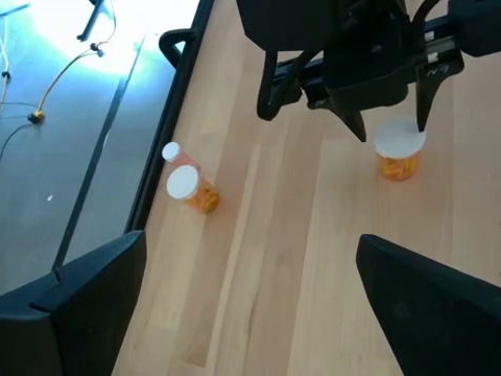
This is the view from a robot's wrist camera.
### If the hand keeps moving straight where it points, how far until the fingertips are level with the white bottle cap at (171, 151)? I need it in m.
0.346

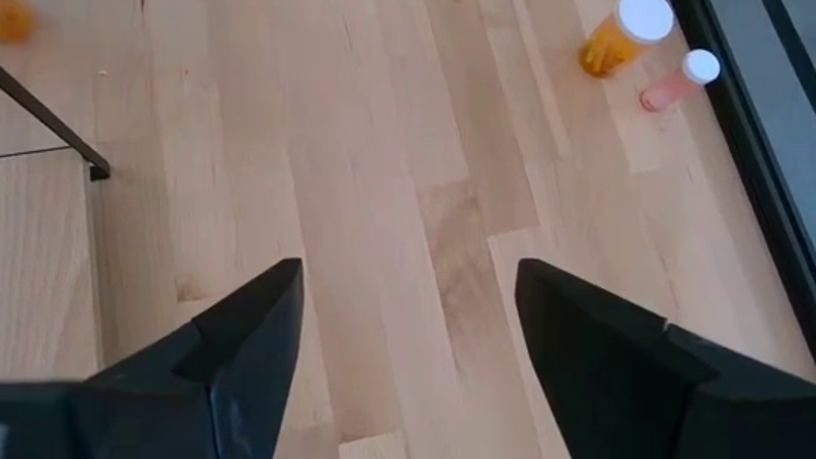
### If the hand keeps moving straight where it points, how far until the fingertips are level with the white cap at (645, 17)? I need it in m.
0.312

